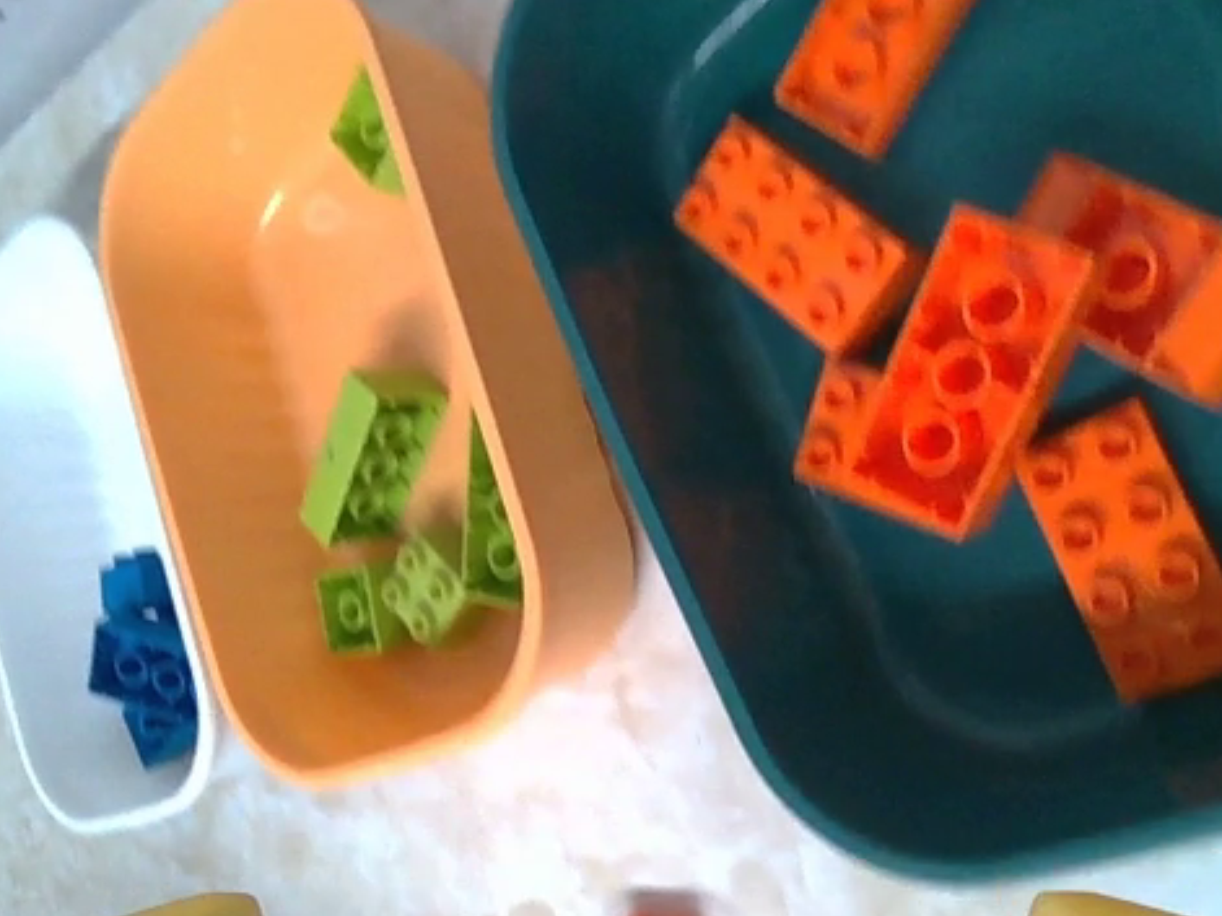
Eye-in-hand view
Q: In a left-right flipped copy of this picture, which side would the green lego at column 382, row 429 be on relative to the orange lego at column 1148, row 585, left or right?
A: right
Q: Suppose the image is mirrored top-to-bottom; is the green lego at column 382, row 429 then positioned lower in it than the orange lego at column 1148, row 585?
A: yes
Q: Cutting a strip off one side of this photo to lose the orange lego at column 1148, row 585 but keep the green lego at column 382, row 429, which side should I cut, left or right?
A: right
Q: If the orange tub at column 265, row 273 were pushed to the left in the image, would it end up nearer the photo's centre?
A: no
